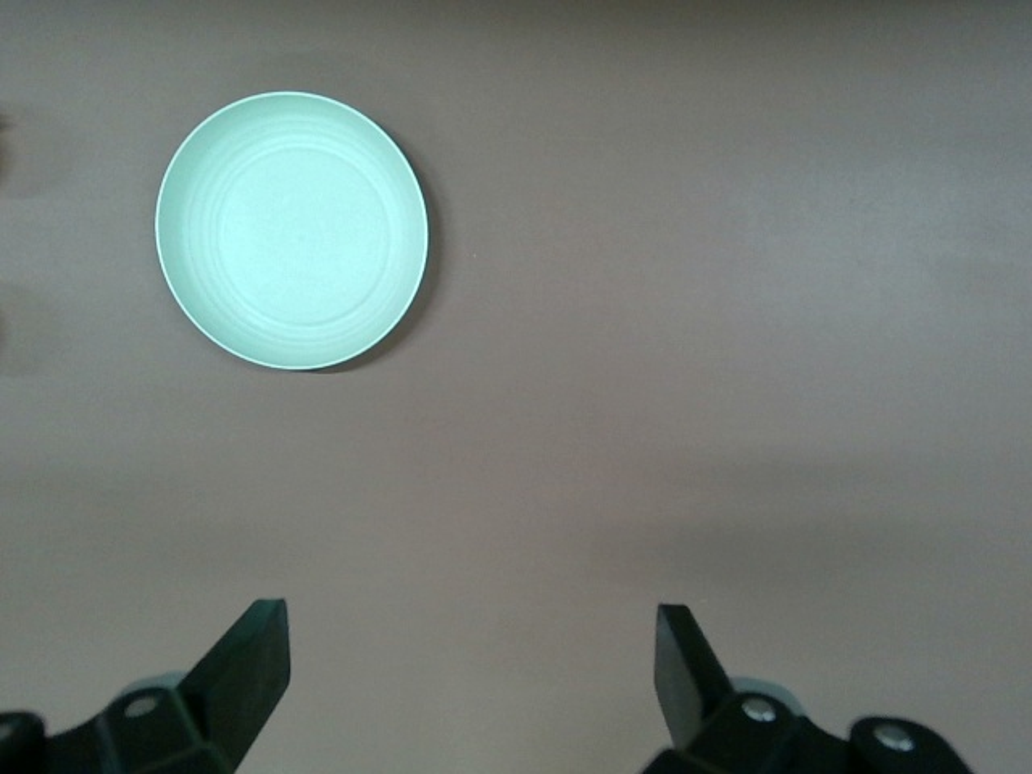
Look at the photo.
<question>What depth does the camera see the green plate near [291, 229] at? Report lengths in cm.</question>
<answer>54</answer>
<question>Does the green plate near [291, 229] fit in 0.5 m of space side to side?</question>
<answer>Yep.</answer>
